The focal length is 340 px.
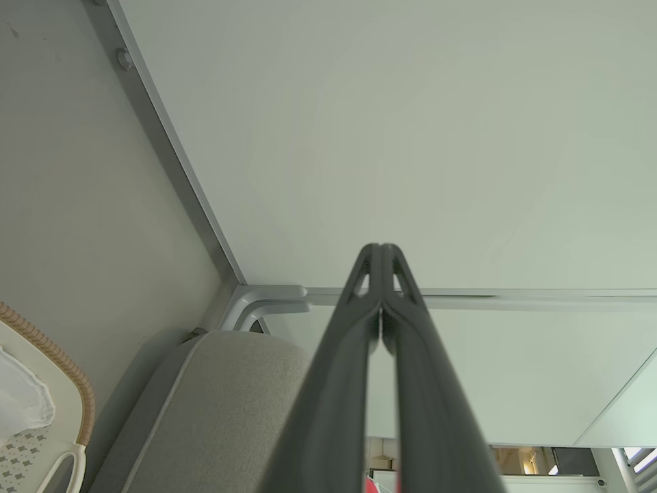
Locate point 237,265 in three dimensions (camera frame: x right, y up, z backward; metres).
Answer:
(-0.230, -0.049, -0.892)

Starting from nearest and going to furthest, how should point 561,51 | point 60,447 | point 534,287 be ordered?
point 60,447
point 561,51
point 534,287

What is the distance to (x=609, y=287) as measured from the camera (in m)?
0.745

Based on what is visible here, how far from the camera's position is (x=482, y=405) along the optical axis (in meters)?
1.111

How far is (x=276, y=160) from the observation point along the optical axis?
693 millimetres

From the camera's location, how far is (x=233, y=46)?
1.895 feet

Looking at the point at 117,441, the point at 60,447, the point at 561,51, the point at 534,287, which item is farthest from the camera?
the point at 534,287

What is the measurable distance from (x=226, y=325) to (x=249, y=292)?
10.6 cm

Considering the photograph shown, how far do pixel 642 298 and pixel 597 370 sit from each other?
0.313 metres

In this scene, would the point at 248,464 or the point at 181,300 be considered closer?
the point at 248,464

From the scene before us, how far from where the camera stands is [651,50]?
17.77 inches

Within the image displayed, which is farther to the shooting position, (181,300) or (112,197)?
(181,300)

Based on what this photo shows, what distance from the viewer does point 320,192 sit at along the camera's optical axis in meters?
0.724

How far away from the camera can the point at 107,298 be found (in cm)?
64.9

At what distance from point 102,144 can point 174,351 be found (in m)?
0.430

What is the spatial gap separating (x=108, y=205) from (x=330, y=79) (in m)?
0.471

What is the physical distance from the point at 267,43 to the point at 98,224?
437 millimetres

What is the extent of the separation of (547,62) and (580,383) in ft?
3.300

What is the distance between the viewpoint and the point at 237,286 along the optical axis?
956 mm

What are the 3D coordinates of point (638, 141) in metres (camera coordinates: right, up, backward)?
(0.564, 0.195, -0.534)

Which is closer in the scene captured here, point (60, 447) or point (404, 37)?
point (60, 447)

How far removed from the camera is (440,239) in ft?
2.462

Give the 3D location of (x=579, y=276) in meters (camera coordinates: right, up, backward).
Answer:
(0.618, -0.072, -0.743)
